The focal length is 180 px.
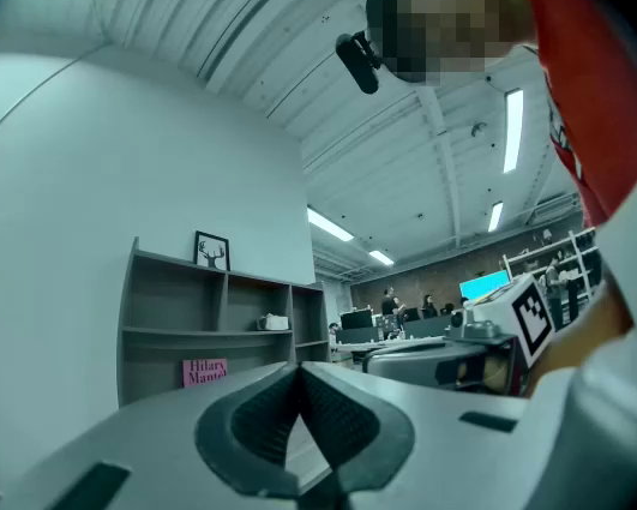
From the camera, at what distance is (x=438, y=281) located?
383.1 centimetres

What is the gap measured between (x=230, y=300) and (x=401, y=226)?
3.268 metres

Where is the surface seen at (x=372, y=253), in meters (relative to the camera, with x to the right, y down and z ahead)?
(1.091, -0.032, 3.635)

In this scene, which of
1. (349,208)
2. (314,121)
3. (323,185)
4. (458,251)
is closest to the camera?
(314,121)

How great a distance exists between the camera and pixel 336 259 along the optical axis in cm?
375.1

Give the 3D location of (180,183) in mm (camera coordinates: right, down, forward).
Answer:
(-622, -350, 670)

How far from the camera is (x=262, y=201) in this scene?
104.0cm

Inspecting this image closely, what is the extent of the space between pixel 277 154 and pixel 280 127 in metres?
0.491

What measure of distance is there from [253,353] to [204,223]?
618 mm

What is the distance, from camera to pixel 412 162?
2073mm

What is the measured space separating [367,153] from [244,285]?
201.0 centimetres

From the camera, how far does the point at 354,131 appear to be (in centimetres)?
173.0

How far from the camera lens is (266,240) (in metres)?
0.963

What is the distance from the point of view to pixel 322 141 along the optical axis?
183.2 cm

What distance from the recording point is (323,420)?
7.3 centimetres

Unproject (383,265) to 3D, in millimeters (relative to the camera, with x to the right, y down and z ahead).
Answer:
(1581, 248, 4343)

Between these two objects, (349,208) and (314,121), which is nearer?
(314,121)

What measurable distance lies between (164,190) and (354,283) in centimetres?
432.1

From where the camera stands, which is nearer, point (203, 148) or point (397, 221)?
point (203, 148)

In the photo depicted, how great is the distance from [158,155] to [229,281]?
709 mm

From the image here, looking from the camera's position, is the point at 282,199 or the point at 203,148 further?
the point at 282,199

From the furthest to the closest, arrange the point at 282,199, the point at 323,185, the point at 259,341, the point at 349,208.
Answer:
1. the point at 349,208
2. the point at 323,185
3. the point at 282,199
4. the point at 259,341

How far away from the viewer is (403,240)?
368.3 cm
